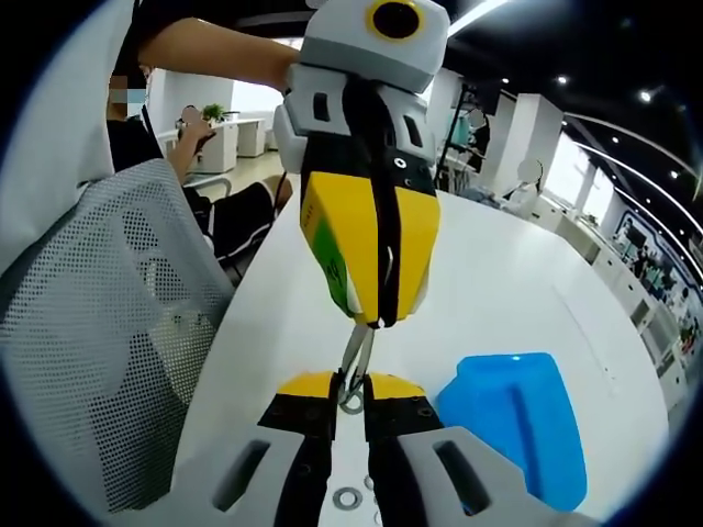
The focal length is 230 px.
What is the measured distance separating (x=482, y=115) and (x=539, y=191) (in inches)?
36.80

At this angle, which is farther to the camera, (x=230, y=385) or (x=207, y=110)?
(x=207, y=110)

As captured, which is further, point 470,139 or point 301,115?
point 470,139

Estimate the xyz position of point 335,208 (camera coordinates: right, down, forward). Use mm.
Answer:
(-6, -19, 70)

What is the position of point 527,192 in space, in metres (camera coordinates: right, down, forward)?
(1.622, -0.710, 1.628)

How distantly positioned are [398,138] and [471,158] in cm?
262.6

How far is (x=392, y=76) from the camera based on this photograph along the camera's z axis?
96mm

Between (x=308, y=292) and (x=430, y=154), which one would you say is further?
(x=308, y=292)

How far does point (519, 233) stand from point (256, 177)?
9.539 feet

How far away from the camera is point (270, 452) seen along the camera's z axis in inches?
1.72

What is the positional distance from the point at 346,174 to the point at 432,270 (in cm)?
27.9

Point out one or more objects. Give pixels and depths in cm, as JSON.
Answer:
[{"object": "blue container", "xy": [516, 429], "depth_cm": 13.8}]

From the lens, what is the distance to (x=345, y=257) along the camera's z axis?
6.8 centimetres

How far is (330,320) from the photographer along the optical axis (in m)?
0.222

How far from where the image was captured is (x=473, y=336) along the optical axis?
234 millimetres

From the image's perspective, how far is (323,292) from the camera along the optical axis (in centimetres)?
25.0

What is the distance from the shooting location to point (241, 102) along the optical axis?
3.272 meters

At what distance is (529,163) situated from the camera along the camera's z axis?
5.097ft
